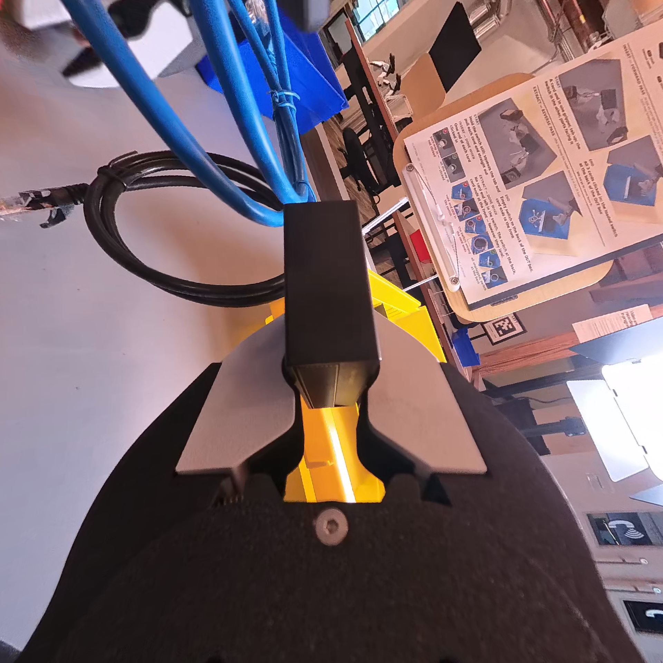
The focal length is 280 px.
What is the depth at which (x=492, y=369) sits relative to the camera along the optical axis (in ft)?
8.040

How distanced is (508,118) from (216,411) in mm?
570

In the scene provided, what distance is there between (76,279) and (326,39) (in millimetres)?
6677

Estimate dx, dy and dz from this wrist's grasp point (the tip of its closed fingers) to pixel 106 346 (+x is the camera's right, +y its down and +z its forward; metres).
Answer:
(-0.121, 0.016, 0.006)

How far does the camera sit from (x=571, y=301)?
350.7 cm

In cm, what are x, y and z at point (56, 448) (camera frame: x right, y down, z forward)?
(-12.1, 5.1, 12.2)

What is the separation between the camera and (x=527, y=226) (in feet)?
1.376

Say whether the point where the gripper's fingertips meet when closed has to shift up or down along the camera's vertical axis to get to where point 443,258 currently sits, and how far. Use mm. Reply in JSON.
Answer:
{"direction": "up", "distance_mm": 104}

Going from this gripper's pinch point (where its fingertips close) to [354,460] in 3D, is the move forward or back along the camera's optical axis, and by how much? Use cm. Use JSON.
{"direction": "forward", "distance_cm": 16.9}

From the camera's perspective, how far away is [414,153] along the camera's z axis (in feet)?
1.445

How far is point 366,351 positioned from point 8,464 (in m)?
0.149

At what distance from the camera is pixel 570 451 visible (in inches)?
151.53

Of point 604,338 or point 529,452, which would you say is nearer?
point 529,452

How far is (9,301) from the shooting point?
0.125m

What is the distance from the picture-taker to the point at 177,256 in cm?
20.9

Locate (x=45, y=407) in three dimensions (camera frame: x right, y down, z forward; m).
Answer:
(-0.127, 0.034, 0.123)

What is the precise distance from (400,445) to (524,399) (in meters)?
2.645

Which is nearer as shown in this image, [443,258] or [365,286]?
[365,286]

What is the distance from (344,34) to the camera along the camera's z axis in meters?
4.547

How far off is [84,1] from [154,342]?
0.148 metres

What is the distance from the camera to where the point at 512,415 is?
216.9 centimetres

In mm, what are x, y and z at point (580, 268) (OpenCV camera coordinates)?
(366, -93, 409)

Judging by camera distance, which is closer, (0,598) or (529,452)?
(529,452)

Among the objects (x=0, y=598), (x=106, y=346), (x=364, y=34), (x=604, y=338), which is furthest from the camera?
(x=364, y=34)

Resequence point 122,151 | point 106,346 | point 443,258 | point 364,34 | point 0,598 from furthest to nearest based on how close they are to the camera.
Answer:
1. point 364,34
2. point 443,258
3. point 122,151
4. point 106,346
5. point 0,598

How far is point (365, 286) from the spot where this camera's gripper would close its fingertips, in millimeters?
70

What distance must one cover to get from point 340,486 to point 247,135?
206 mm
